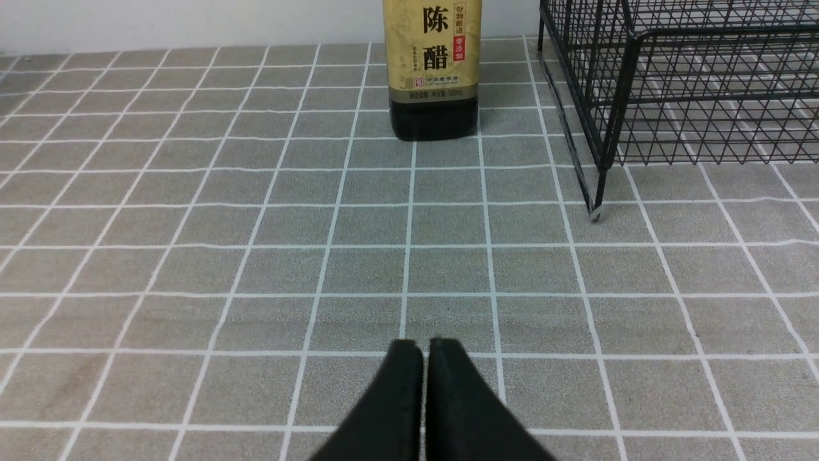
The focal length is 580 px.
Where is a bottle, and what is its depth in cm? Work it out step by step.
Position in the image: (430, 26)
Edges: (387, 70), (478, 70)
Span in the image = 478 - 387 = 91 px
Actual span ≈ 6.1 cm
Depth = focal length · actual span / span in the image = 580 · 6.1 / 91 = 38.9 cm
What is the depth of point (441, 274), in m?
0.323
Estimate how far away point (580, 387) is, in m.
0.268
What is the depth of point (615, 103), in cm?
29.2
